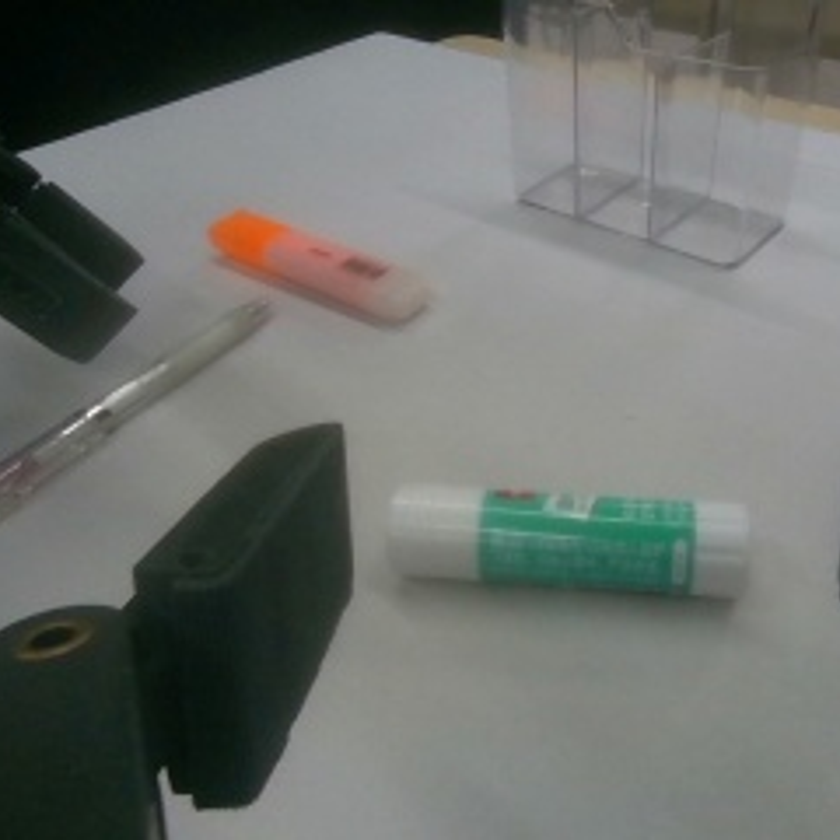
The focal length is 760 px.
The estimated width of the glue stick near (575, 540) is 1.0 inches.
Between the highlighter near (372, 288) and the glue stick near (575, 540), the lens is nearest to the glue stick.
The longest side of the glue stick near (575, 540) is approximately 3.7 inches.
